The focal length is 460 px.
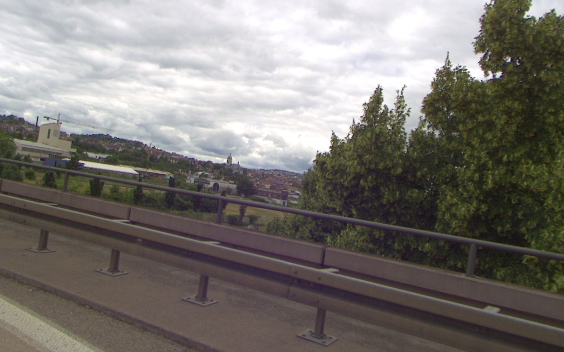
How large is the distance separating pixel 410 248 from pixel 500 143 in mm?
2300

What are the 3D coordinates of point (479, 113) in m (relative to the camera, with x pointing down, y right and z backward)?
(-1.03, 3.38, -8.05)

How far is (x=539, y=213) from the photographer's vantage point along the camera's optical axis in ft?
22.8

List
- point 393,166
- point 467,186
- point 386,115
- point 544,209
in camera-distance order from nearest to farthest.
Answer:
point 544,209, point 467,186, point 393,166, point 386,115

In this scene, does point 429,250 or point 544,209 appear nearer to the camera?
point 544,209

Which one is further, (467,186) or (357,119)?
(357,119)

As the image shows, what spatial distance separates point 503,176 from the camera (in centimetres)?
729

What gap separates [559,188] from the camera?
6.40 meters

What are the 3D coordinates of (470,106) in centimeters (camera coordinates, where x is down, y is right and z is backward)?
(-116, 325, -813)

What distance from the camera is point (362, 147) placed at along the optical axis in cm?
812

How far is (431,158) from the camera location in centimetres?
878

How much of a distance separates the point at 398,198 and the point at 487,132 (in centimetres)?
193

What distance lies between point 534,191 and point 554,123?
1105 mm

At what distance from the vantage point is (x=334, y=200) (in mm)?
9366

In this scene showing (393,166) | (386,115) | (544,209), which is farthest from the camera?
(386,115)

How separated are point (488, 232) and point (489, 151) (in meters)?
1.28

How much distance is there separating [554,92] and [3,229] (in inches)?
351

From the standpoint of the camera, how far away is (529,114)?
7862mm

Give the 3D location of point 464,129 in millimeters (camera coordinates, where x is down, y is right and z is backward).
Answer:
(-752, 3086, -7945)

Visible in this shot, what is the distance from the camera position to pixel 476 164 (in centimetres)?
753

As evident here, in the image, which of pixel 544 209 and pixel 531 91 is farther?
pixel 531 91

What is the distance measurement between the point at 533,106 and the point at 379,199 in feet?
9.46

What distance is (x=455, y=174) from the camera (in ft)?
27.2
